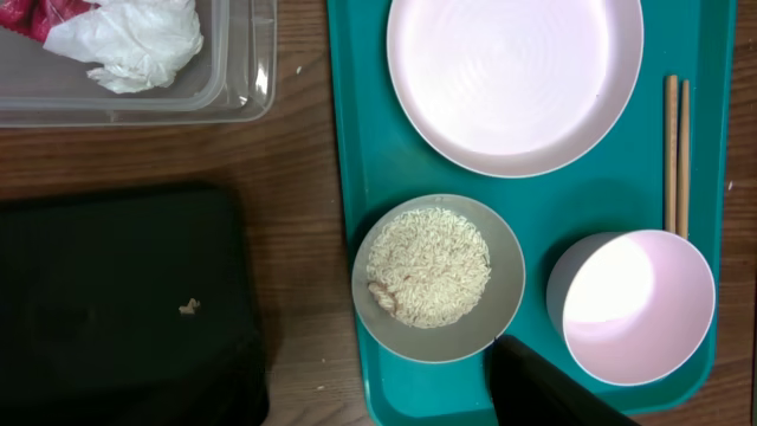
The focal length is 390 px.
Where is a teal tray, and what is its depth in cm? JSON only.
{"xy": [600, 195], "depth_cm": 31.2}
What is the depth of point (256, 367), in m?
0.090
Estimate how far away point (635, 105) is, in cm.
30.3
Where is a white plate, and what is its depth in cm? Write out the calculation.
Pixel: (513, 70)
Endpoints: (395, 88), (633, 88)
Span in the image = 633 - 395 = 238 px
Real span ~ 17.6 cm
Depth = focal length * real span / span in the image = 390 * 17.6 / 238 = 28.8 cm
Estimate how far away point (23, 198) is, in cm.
27.6
